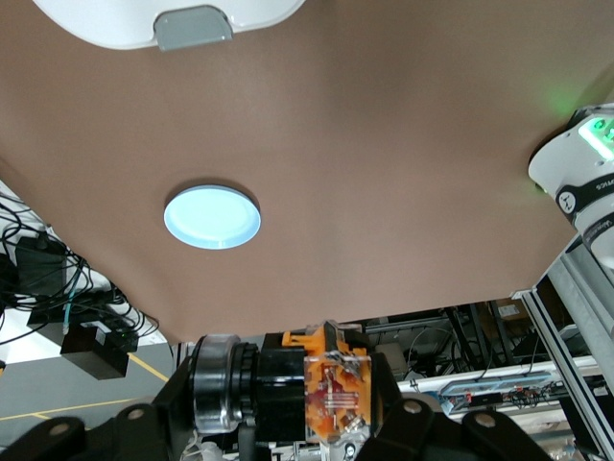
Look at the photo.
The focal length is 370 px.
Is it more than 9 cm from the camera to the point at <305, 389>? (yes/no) yes
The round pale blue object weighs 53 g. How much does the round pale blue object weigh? 53 g
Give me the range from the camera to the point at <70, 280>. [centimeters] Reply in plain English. Around 84.8 cm.
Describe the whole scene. A smooth brown surface fills most of the view, with a round, pale blue, plate-like object lying on it. Tangled black cables and dark boxes are at the left, and a white device with a green light is at the right. Black and orange gripper parts are at the bottom, with metal framing and more equipment behind the table edge.
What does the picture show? A robot gripper's view of a brown tabletop with a round, pale blue disc on it and robotic equipment around the edges.
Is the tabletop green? No, it's brown.
